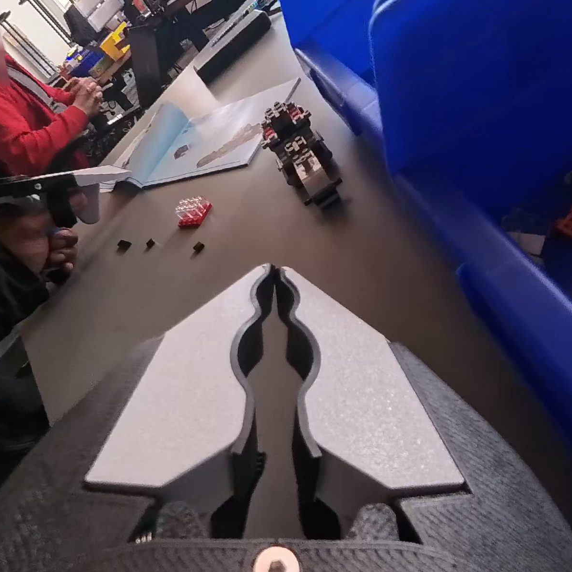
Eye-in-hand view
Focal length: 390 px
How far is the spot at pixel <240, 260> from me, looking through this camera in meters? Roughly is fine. About 0.28 meters from the camera.
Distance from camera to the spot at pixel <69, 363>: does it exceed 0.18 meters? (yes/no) yes
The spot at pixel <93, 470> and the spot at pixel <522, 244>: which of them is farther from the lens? That's the spot at pixel <522, 244>.
